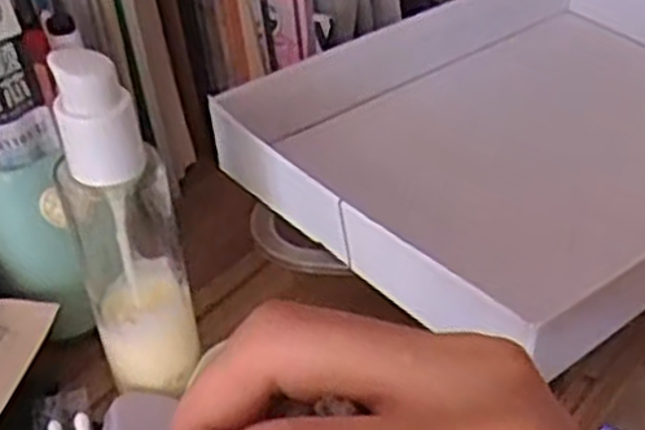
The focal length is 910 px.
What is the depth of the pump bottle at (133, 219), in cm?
37.8
